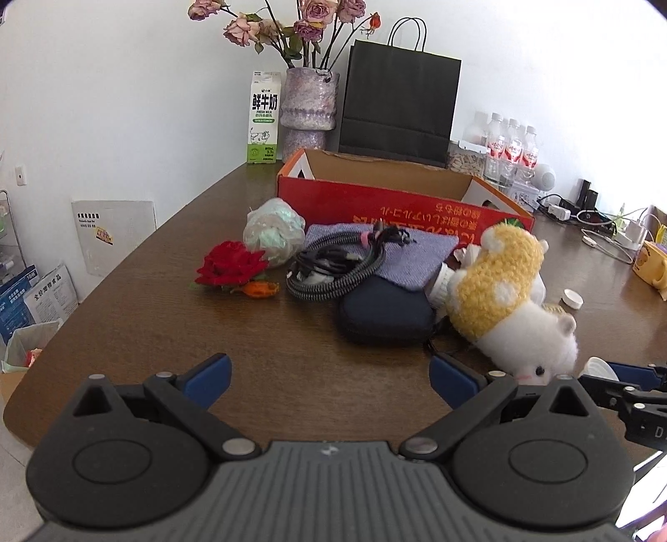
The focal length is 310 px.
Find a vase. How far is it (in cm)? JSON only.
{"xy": [311, 91], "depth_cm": 59.9}
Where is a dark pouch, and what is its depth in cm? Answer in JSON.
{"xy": [380, 313], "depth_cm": 21.6}
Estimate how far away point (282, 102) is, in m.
0.641
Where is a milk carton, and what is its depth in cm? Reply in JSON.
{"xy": [265, 89], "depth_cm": 61.9}
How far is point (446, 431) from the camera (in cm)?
6.5
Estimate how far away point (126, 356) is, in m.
0.182
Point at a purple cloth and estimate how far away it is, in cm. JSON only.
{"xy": [411, 266], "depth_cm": 25.2}
